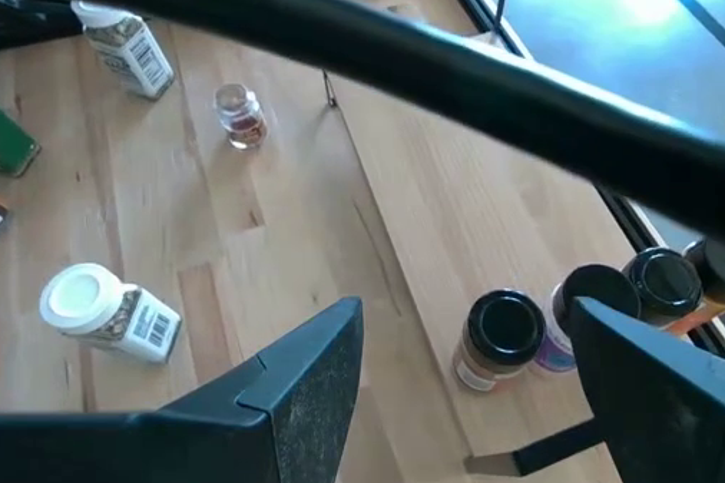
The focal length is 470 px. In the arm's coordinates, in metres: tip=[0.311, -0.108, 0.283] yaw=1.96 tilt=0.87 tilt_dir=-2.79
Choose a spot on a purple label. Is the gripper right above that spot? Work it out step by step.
Purple label: at (555, 359)
Going straight down, the gripper lands at: (421, 443)
Offset right in the image ≈ 0.084 m
Offset up in the image ≈ 0.043 m
Image right, in the arm's axes = (cos(yaw), sin(yaw)) = (cos(1.96), sin(1.96)) = (-0.379, 0.925)
Image up, in the arm's axes = (-sin(yaw), cos(yaw)) = (-0.925, -0.379)
Move = offset right × image right + offset up × image up = 0.084 × (-0.379, 0.925) + 0.043 × (-0.925, -0.379) = (-0.072, 0.061) m
Target = tip + move = (0.311, -0.108) + (-0.072, 0.061) = (0.239, -0.047) m
Length of the move = √((-0.072)² + 0.061²) = 0.094 m
Lined up (within 0.02 m)? 0.094 ≥ 0.02, so no
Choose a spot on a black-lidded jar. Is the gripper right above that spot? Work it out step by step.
Black-lidded jar: at (661, 271)
Going straight down, the gripper lands at: (421, 443)
Offset right in the image ≈ 0.137 m
Offset up in the image ≈ 0.082 m
Image right, in the arm's axes = (cos(yaw), sin(yaw)) = (cos(1.96), sin(1.96)) = (-0.379, 0.925)
Image up, in the arm's axes = (-sin(yaw), cos(yaw)) = (-0.925, -0.379)
Move = offset right × image right + offset up × image up = 0.137 × (-0.379, 0.925) + 0.082 × (-0.925, -0.379) = (-0.128, 0.096) m
Target = tip + move = (0.311, -0.108) + (-0.128, 0.096) = (0.183, -0.012) m
Length of the move = √((-0.128)² + 0.096²) = 0.160 m
Lined up (within 0.02 m)? 0.160 ≥ 0.02, so no
